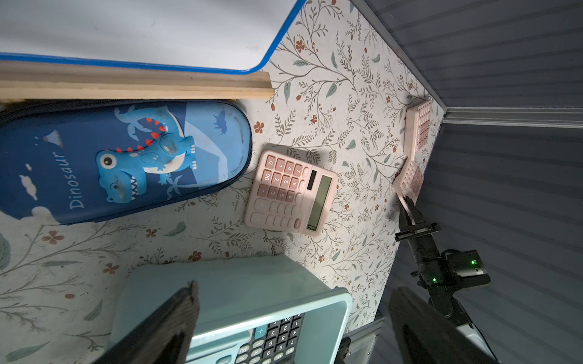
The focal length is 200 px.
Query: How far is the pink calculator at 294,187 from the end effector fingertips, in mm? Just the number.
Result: 250
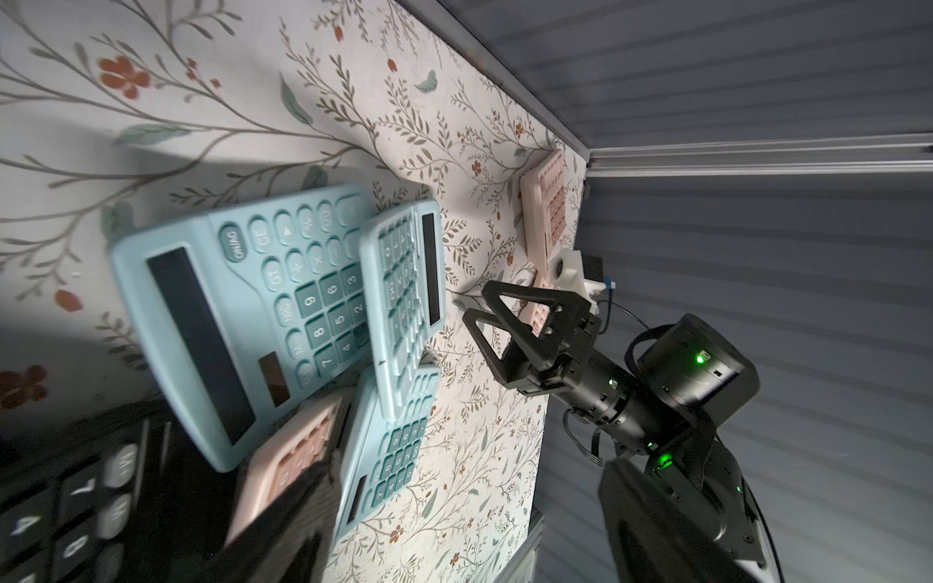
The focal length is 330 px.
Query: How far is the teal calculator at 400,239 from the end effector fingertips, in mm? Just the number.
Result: 147
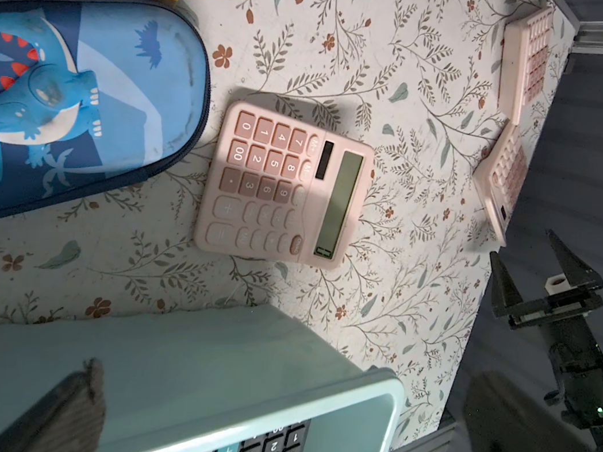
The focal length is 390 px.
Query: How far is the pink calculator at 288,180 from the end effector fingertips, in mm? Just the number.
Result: 244
